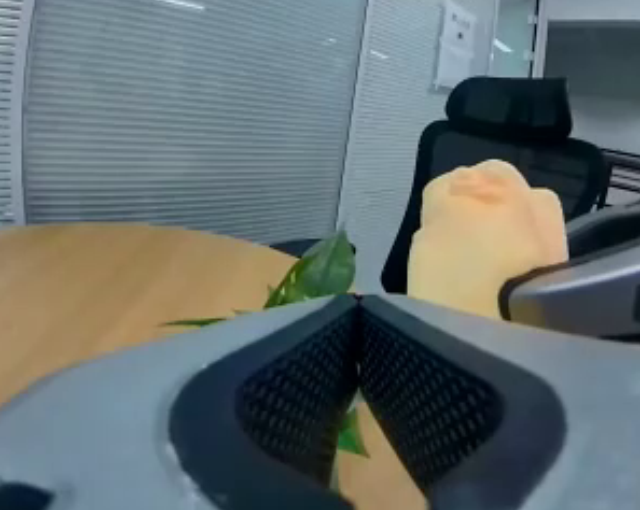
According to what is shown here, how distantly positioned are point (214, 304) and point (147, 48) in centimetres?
70.6

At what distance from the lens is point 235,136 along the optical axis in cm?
98.8

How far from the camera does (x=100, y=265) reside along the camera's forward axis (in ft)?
1.952

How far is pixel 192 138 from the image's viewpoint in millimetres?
917

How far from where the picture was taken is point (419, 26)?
1.185m

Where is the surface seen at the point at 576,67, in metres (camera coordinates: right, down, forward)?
(2.864, -1.865, 2.516)

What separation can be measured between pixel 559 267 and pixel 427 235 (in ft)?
0.209

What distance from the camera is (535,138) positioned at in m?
0.634

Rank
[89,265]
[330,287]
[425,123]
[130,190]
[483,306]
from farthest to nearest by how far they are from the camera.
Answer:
[425,123] → [130,190] → [89,265] → [330,287] → [483,306]

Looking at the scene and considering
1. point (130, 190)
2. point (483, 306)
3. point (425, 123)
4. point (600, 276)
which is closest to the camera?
point (600, 276)

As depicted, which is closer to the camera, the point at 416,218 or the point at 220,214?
the point at 416,218

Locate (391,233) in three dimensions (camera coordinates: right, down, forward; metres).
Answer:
(0.357, -0.100, 1.641)

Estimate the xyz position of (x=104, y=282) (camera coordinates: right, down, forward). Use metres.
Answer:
(-0.377, 0.069, 0.553)

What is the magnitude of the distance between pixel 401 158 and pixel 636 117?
3168 mm

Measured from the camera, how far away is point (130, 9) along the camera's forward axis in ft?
2.102

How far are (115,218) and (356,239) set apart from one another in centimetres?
97.8

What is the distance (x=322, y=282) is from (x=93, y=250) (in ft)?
1.862

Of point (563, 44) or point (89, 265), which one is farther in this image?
point (563, 44)

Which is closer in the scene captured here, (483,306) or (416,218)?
(483,306)

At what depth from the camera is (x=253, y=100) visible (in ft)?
3.145

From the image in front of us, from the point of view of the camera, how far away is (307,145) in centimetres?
115.0

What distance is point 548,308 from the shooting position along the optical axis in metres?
0.116

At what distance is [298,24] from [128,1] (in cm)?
54.9
